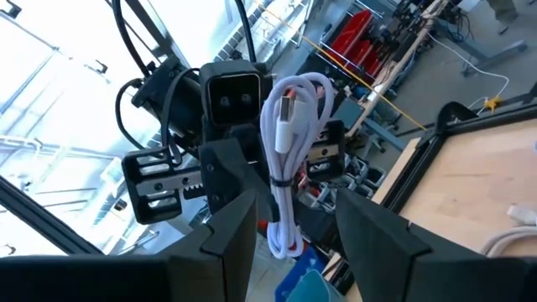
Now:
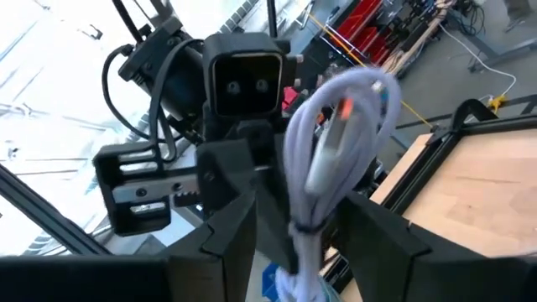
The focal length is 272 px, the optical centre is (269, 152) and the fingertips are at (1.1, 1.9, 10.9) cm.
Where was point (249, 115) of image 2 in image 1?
[238, 121]
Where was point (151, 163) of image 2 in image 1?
[163, 164]
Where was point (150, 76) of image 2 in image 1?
[156, 102]
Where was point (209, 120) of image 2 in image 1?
[207, 128]
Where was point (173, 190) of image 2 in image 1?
[183, 184]
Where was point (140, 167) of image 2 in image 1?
[155, 169]
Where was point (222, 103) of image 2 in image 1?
[217, 114]
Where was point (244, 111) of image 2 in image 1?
[234, 118]
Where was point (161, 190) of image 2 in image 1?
[173, 183]
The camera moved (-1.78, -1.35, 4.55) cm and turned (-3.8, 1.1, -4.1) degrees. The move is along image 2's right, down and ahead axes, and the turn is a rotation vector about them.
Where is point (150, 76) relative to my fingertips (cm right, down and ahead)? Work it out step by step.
Same point in image 1: (156, 102)
Lens distortion: small
Without the rotation = (156, 102) rotated by (3.8, -1.1, 4.1) degrees = (153, 74)
Parallax in x = 153 − 150 = 3 px, too small to triangulate
Depth ≈ 21.3 cm
Right of the camera = (x − centre x) × depth / focal length = (150 − 269) × 21.3 / 272 = -9.3 cm
Down from the camera = (y − centre y) × depth / focal length = (76 − 152) × 21.3 / 272 = -6.0 cm
Offset = (right, down, depth) − fingertips = (-9.3, -6.0, 21.3) − (1.1, 1.9, 10.9) = (-10.4, -7.9, 10.4) cm
Would the fingertips close on that exact spot? no
